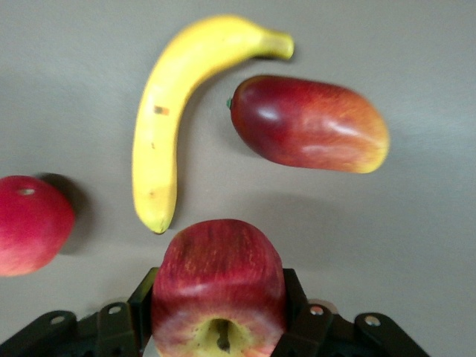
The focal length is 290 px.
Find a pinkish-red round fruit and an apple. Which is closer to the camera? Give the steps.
Pinkish-red round fruit: at (37, 216), depth: about 21.8 cm
Apple: at (219, 291), depth: about 11.3 cm
Depths: 11.3 < 21.8
Closer: apple
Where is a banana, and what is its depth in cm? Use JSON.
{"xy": [217, 42], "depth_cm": 20.3}
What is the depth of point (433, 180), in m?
0.25
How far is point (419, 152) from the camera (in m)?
0.25
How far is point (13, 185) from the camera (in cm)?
22.1
